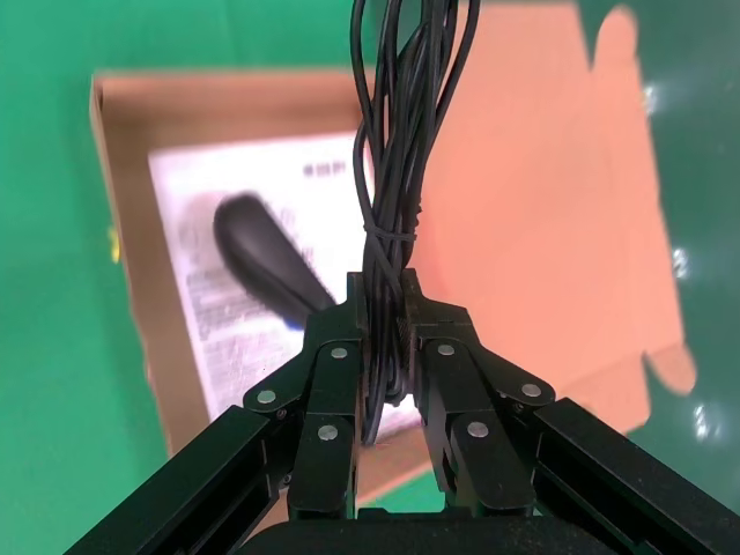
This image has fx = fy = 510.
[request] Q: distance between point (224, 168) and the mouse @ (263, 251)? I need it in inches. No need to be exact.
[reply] 2 in
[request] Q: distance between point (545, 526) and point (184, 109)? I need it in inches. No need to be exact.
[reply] 11 in
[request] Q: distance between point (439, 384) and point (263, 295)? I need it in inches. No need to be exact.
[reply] 9 in
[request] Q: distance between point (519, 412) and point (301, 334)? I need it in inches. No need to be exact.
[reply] 9 in
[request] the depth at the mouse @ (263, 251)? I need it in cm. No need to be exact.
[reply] 30 cm
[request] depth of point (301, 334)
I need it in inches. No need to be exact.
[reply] 13 in
